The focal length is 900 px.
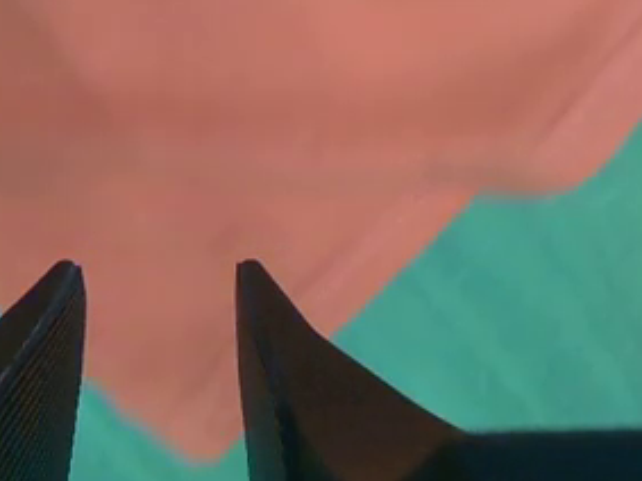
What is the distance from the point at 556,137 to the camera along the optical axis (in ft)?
0.822

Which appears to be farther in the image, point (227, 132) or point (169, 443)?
point (169, 443)

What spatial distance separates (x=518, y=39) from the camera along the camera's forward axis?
0.766 feet

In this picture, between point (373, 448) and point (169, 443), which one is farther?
point (169, 443)

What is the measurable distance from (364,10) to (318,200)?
0.164ft

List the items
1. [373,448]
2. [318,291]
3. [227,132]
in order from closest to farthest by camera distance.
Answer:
[373,448], [227,132], [318,291]

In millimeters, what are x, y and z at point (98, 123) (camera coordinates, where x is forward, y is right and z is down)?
(206, -53, -28)

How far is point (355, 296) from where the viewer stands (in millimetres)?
251

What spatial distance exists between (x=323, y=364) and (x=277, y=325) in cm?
1.4

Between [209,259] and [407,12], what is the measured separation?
0.079 m

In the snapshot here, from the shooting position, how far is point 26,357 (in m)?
0.099

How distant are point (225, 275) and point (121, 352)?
0.034m

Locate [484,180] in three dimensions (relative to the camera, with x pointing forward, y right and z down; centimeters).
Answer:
(24.9, 4.3, -1.7)

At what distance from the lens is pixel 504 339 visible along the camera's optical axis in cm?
27.6

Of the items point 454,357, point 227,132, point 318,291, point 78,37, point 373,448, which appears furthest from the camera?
point 454,357

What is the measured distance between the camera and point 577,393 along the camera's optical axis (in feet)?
0.969

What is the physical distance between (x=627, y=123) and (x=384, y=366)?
95mm

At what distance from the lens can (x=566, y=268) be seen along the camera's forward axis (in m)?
0.272

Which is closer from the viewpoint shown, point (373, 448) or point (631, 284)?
point (373, 448)

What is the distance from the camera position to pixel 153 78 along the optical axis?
0.206 m

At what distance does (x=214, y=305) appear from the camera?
238mm

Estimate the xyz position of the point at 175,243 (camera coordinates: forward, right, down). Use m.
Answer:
(0.227, -0.037, 0.001)

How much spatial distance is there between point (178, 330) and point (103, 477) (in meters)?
0.050
